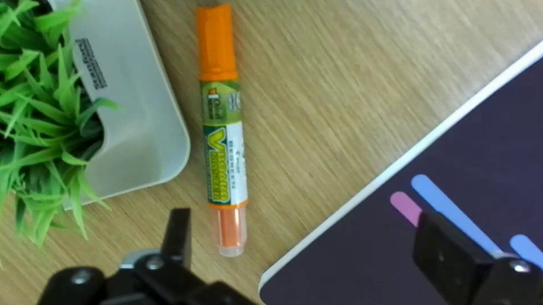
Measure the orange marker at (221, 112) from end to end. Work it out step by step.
True size ~ 12.6 cm
Edges: (213, 7), (232, 256)
Apparent size = sqrt((232 - 213)**2 + (256 - 7)**2) = 250 px
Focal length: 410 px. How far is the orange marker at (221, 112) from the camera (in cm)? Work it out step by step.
Distance = focal length * true size / apparent size = 410 * 12.6 / 250 = 20.7 cm
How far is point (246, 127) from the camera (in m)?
0.22
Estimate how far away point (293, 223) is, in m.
0.23
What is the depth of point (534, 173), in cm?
19.8
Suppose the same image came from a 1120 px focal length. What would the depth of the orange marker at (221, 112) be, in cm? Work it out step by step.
Distance = focal length * true size / apparent size = 1120 * 12.6 / 250 = 56.4 cm
